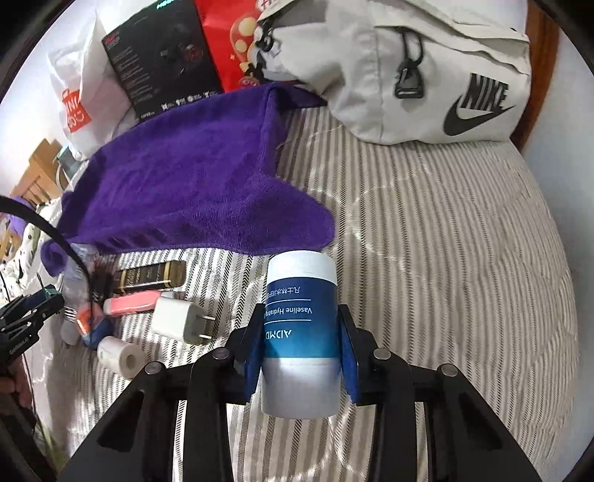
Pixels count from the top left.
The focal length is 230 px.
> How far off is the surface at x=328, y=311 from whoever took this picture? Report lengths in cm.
Estimated at 9.2 centimeters.
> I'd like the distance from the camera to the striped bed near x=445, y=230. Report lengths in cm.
About 15.4 centimeters.
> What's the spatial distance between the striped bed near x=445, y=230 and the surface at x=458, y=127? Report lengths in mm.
approx 119 millimeters
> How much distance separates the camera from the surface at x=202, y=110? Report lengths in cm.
Approximately 24.3 centimeters.
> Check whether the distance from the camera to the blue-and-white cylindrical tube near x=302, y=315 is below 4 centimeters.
Nope
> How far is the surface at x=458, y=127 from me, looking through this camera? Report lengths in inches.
That's 6.5 inches.
